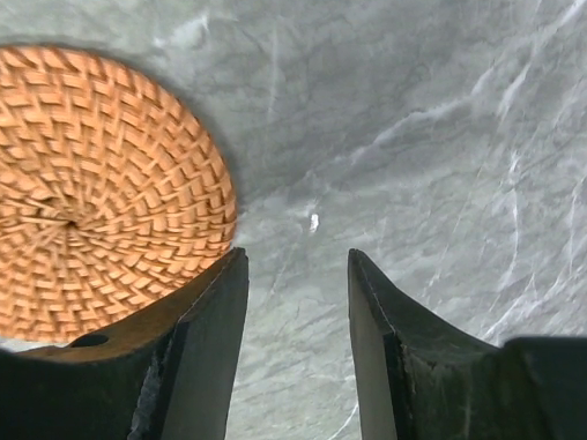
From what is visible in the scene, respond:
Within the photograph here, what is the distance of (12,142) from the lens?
0.425ft

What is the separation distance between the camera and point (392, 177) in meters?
0.18

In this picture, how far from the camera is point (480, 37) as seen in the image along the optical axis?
15.5cm

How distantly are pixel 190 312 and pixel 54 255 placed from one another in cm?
8.5

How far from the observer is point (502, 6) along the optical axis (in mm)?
151

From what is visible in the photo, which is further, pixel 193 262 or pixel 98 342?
pixel 193 262

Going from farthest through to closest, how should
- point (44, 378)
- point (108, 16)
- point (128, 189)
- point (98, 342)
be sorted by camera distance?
1. point (128, 189)
2. point (108, 16)
3. point (98, 342)
4. point (44, 378)

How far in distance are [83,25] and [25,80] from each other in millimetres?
21

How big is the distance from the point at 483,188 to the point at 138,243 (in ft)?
0.47

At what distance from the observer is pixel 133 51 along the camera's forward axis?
0.13 metres

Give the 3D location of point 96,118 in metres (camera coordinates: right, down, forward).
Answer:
(-0.057, -0.029, 0.131)

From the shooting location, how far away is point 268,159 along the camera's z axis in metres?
0.16

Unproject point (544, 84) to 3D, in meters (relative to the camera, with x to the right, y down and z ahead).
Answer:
(0.100, -0.054, 0.174)

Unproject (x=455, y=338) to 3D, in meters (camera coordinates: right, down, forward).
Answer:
(0.027, 0.020, 0.075)

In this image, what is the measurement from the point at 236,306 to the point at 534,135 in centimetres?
14.5

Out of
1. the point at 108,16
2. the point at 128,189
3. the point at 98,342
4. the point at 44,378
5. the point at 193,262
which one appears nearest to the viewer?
the point at 44,378

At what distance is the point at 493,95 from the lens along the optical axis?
0.558 feet

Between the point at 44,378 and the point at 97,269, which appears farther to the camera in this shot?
the point at 97,269

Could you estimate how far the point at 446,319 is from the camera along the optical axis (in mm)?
239

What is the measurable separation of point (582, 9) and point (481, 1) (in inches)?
1.78

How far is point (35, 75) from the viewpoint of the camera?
123 millimetres

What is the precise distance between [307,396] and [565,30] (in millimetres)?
206
